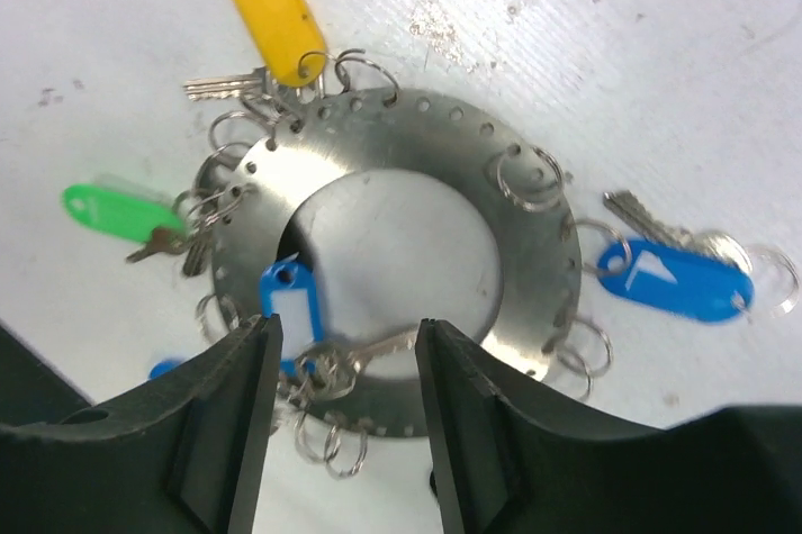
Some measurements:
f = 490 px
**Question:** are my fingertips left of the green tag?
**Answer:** Nope

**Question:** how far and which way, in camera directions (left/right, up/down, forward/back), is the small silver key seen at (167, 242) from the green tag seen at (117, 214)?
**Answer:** Right 1.8 cm, down 1.1 cm, forward 0.5 cm

